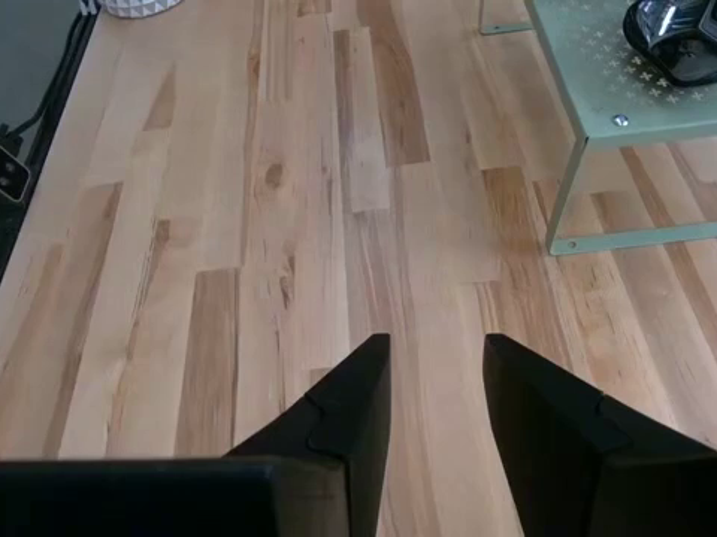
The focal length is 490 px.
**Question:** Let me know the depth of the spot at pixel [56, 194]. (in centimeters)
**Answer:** That's 50.3 centimetres.

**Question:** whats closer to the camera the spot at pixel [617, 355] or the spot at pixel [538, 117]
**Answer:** Should be the spot at pixel [617, 355].

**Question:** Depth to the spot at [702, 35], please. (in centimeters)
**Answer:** 27.3 centimetres.

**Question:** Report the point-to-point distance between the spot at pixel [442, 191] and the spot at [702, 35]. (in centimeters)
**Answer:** My estimate is 22.1 centimetres.

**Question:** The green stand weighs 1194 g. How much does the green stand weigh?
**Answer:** 1194 g

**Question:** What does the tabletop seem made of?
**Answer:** Wood

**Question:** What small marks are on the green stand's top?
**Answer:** Crosses

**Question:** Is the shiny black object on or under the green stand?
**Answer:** On

